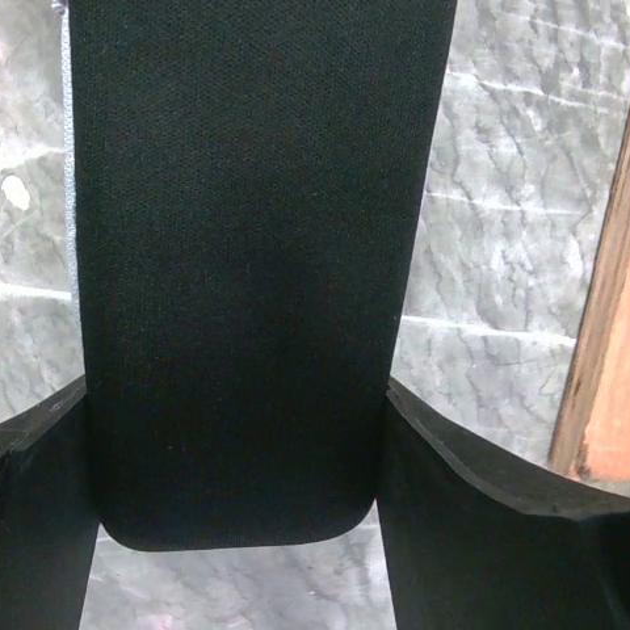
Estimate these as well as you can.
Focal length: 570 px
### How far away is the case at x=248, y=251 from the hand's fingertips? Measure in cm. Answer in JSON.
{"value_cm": 5.3}

